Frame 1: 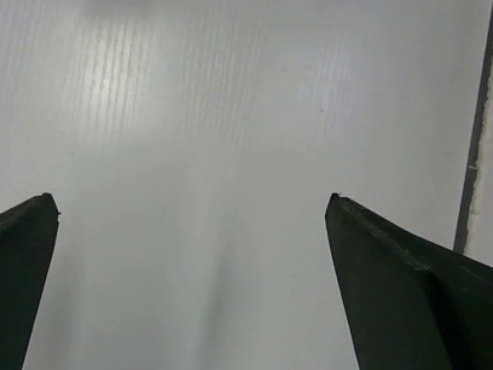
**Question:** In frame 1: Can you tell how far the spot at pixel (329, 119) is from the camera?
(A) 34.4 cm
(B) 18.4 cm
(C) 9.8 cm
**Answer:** A

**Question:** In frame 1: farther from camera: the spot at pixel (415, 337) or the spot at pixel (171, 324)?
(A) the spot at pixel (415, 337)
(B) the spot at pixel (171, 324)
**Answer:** B

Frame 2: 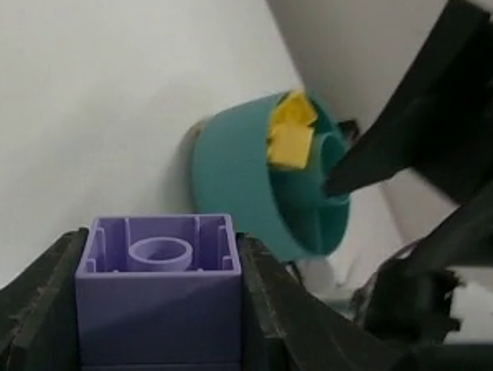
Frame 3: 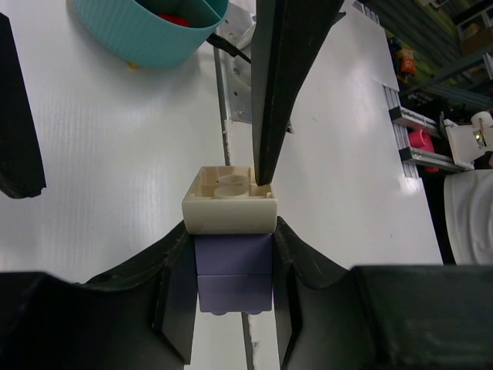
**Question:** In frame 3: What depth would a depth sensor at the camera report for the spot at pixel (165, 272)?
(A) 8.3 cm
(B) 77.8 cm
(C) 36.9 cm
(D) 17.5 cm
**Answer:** A

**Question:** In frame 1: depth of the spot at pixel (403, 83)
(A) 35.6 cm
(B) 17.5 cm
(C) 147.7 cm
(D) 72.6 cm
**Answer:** A

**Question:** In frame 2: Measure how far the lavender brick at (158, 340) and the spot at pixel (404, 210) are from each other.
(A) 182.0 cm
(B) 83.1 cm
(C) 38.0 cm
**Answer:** B

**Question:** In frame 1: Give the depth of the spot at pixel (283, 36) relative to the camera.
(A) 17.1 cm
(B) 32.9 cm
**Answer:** B

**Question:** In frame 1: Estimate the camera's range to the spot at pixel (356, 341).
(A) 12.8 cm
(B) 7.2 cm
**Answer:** A

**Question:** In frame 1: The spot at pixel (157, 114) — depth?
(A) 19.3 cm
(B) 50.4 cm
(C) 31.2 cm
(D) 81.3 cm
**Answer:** C

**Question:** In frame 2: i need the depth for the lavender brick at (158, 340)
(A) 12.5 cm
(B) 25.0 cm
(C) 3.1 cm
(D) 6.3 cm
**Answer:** A

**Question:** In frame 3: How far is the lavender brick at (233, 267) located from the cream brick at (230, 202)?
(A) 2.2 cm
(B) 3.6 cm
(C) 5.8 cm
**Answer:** B

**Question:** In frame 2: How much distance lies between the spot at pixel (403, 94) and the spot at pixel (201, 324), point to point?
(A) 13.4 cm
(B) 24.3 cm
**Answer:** B

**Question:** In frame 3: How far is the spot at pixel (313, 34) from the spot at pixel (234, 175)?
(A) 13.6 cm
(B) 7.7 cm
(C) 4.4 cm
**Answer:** B

